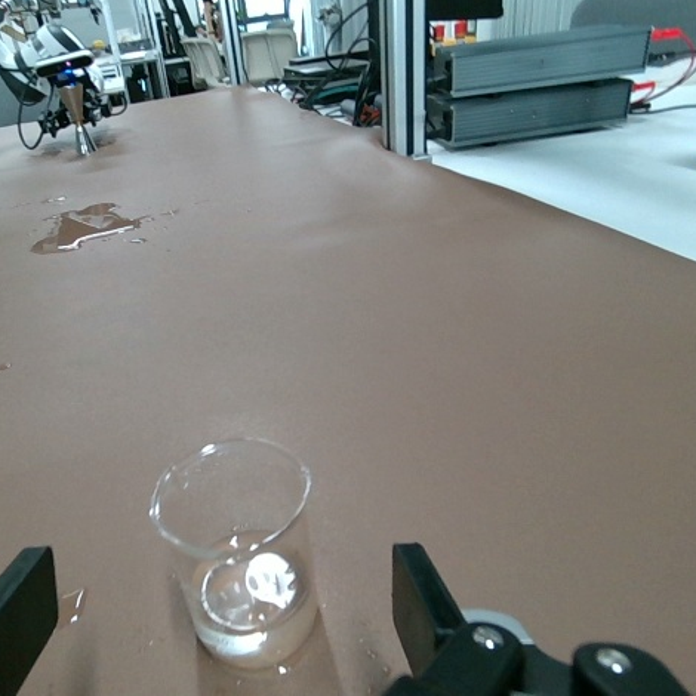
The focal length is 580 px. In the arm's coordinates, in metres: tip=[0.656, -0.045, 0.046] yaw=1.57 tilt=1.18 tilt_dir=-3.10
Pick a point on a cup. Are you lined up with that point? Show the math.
Cup: pixel (228, 504)
Going straight down, the gripper lands at: (250, 657)
Gap right in the image ≈ -0.011 m
Gap up in the image ≈ 0.072 m
Image right, in the arm's axes = (cos(yaw), sin(yaw)) = (cos(1.57), sin(1.57)) = (0.001, 1.000)
Image up, in the arm's axes = (-sin(yaw), cos(yaw)) = (-1.000, 0.001)
Move = gap right × image right + gap up × image up = -0.011 × (0.001, 1.000) + 0.072 × (-1.000, 0.001) = (-0.072, -0.011) m
Goal = tip + move = (0.656, -0.045) + (-0.072, -0.011) = (0.584, -0.056) m
Distance to move = √((-0.072)² + (-0.011)²) = 0.073 m
Lined up (within 0.02 m)? 0.073 ≥ 0.02, so no
